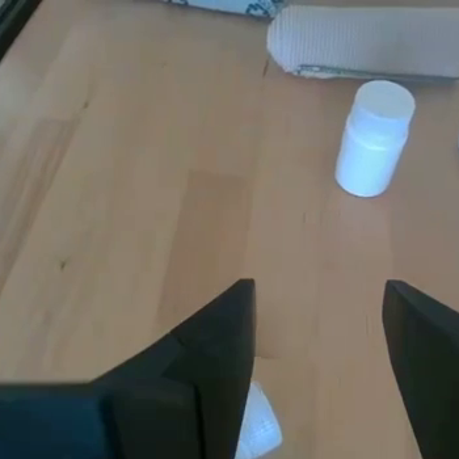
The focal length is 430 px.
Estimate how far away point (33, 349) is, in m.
0.229
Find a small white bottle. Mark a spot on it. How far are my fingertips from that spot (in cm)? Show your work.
Where the fingertips would meet: at (323, 310), depth ≈ 10.9 cm
Small white bottle: at (379, 118), depth ≈ 24.4 cm
Ahead = object depth - fingertip depth = 24.4 - 10.9 = 13.5 cm
Right of the fingertips ≈ 4.6 cm
Down from the fingertips ≈ -8.6 cm
Distance = sqrt(ahead^2 + right^2 + down^2) = sqrt(13.5^2 + 4.6^2 + (-8.6)^2) = 16.7 cm
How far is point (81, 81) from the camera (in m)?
0.349
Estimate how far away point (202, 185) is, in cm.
29.7
